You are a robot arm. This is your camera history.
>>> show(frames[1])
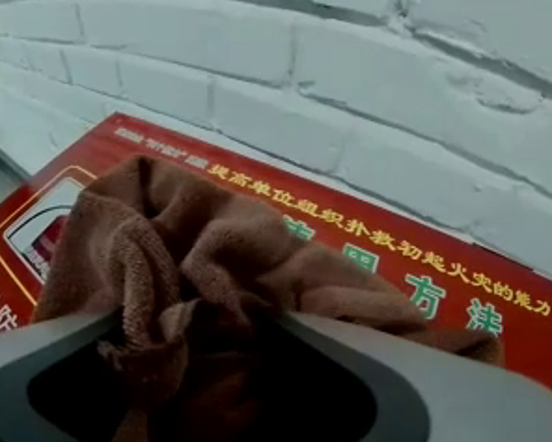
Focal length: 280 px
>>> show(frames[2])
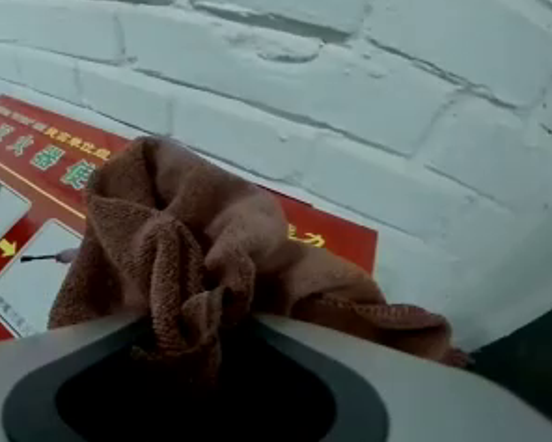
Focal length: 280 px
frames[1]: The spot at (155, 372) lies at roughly 8 cm from the camera.
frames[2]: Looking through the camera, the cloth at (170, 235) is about 10 cm away.
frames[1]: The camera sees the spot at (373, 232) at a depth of 15 cm.
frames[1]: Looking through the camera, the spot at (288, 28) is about 16 cm away.
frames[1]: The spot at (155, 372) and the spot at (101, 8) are 30 cm apart.
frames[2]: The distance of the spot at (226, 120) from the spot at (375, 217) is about 14 cm.
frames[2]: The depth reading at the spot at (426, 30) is 13 cm.
